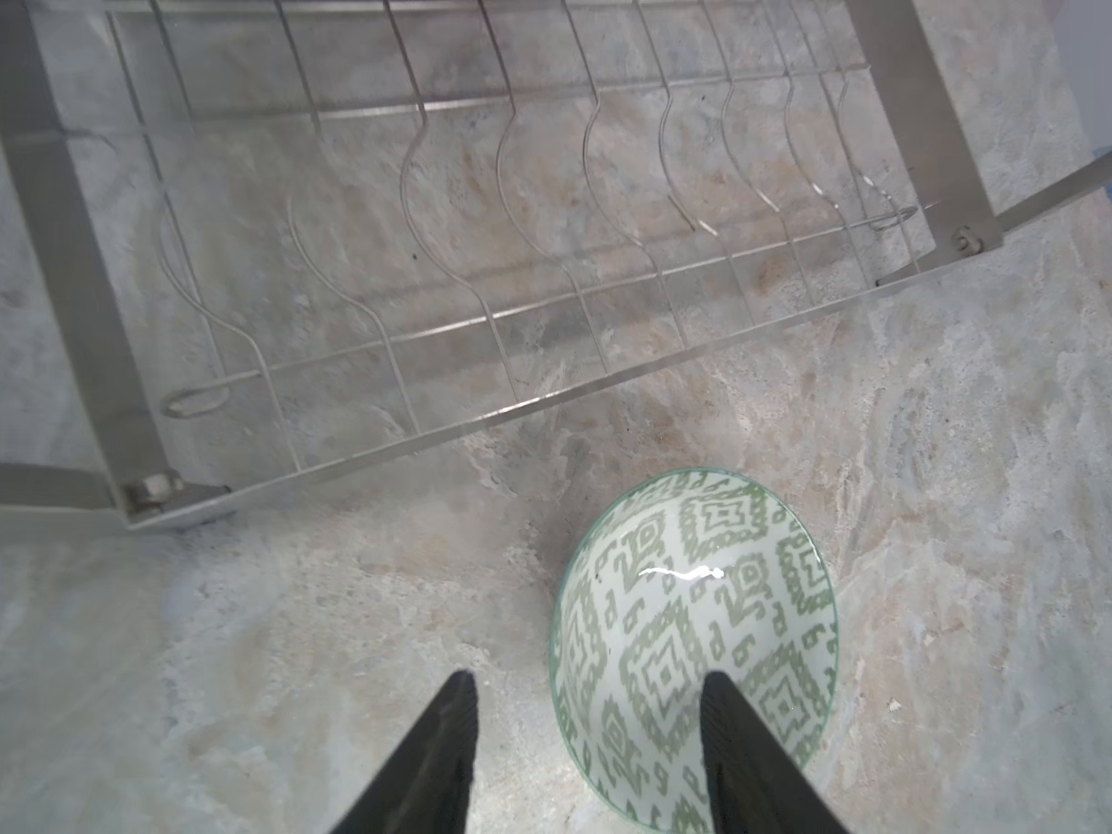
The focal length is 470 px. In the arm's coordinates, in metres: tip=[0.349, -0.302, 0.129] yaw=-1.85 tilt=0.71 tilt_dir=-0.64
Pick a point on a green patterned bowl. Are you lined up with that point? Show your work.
Green patterned bowl: at (696, 614)
Spot straight below the gripper: (511, 604)
Offset right in the image ≈ 0.085 m
Offset up in the image ≈ -0.007 m
Image right, in the arm's axes = (cos(yaw), sin(yaw)) = (cos(-1.85), sin(-1.85)) = (-0.276, -0.961)
Image up, in the arm's axes = (-sin(yaw), cos(yaw)) = (0.961, -0.276)
Move = offset right · image right + offset up · image up = 0.085 · (-0.276, -0.961) + (-0.007) · (0.961, -0.276) = (-0.030, -0.080) m
Goal = tip + move = (0.349, -0.302) + (-0.030, -0.080) = (0.319, -0.382) m
Length of the move = √((-0.030)² + (-0.080)²) = 0.085 m
Lined up (within 0.02 m)? 0.085 ≥ 0.02, so no
